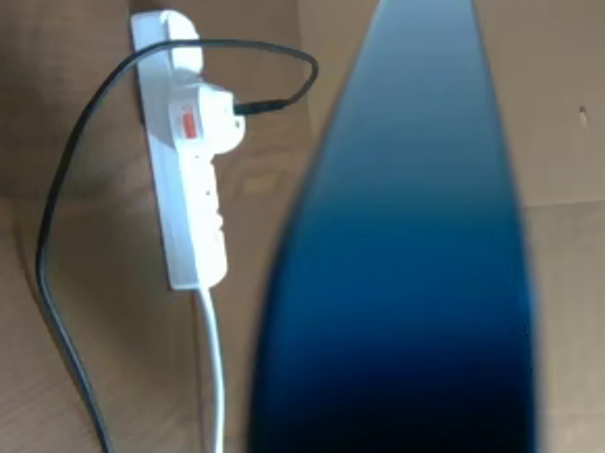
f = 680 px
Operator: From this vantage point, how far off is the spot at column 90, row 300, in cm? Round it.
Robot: around 44 centimetres
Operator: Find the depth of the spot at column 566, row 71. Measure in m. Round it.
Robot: around 0.82 metres
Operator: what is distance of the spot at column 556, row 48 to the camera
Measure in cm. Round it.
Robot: around 82 centimetres
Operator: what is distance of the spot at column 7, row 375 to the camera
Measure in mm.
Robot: around 372 millimetres
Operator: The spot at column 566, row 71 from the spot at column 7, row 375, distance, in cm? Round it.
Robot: around 71 centimetres
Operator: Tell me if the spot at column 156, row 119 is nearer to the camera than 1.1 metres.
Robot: yes
